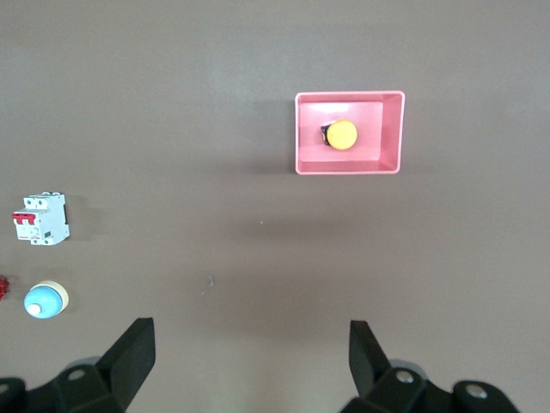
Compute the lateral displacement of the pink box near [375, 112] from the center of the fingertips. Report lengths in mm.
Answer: 164 millimeters right
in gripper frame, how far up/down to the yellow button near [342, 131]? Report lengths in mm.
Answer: 128 millimeters up
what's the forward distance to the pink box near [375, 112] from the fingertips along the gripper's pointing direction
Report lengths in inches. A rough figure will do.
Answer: about 14 inches
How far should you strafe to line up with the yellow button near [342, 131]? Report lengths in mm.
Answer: 99 millimeters right
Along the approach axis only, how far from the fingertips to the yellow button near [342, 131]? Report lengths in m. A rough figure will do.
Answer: about 0.29 meters
